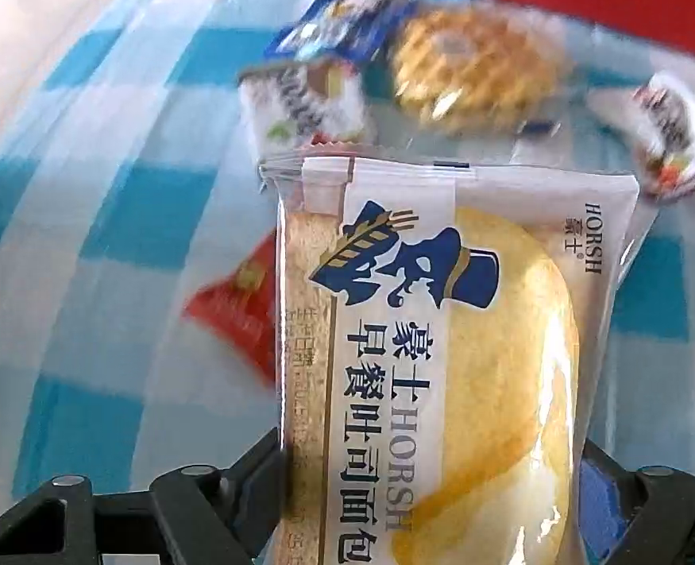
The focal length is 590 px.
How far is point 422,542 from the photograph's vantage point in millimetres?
123

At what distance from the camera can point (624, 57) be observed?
1.026 ft

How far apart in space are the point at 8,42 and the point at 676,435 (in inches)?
42.85

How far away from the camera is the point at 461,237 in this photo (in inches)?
5.24

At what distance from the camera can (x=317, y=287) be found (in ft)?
0.441

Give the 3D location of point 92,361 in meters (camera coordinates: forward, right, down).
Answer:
(0.237, -0.110, 0.032)

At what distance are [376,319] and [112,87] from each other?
0.878 ft

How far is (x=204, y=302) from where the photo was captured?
0.804ft

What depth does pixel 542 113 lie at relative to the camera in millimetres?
287

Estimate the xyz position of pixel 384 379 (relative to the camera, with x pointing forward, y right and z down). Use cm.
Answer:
(13.0, 0.8, 2.1)

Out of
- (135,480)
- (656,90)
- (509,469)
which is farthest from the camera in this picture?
(656,90)

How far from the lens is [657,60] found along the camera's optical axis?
31.1 cm

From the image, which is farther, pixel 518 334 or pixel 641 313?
pixel 641 313

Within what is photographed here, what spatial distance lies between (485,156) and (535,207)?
147 millimetres

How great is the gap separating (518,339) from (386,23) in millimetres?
230

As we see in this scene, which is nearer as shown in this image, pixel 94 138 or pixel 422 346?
pixel 422 346

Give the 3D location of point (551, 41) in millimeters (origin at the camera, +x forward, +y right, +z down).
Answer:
(321, 118, -146)

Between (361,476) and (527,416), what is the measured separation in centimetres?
3.9

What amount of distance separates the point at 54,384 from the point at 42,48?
81.6cm

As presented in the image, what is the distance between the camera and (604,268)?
0.129m

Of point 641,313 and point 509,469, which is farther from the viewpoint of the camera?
point 641,313

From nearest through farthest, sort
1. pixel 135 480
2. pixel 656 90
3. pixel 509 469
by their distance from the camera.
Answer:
pixel 509 469 < pixel 135 480 < pixel 656 90

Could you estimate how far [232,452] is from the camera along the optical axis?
0.216 metres
